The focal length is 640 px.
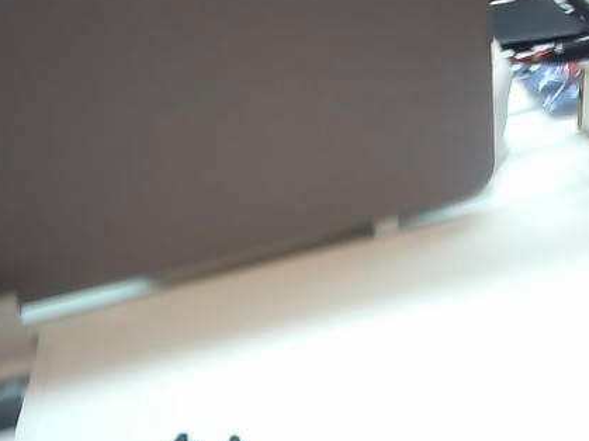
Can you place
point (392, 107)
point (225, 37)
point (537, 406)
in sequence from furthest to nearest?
point (392, 107) → point (225, 37) → point (537, 406)

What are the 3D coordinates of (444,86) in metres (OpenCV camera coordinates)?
(0.126, -0.113, 0.543)

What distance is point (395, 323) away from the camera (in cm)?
49.9

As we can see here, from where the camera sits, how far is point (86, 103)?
48.4cm

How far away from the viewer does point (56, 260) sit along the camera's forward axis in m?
0.541

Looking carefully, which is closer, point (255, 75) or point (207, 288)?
point (255, 75)

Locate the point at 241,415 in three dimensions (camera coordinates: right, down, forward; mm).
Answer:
(-37, 134, 440)

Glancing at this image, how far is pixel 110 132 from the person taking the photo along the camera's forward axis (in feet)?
1.635

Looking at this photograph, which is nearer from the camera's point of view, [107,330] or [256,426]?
[256,426]

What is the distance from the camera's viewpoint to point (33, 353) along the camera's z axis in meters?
0.540

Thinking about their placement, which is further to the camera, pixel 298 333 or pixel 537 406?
pixel 298 333

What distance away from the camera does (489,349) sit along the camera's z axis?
18.04 inches

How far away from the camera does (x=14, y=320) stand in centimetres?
52.1

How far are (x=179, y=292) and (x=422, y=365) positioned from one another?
0.789 ft

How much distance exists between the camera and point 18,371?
20.69 inches

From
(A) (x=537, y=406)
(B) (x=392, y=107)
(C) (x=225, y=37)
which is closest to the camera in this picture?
(A) (x=537, y=406)

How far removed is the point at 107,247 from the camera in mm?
546

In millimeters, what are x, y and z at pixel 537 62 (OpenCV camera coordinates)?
(362, -236, 970)

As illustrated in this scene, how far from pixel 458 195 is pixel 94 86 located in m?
0.336

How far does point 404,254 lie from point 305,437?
0.724ft

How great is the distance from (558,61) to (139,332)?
0.735m

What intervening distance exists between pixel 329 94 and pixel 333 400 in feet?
0.792

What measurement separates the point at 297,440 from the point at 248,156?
0.764 feet
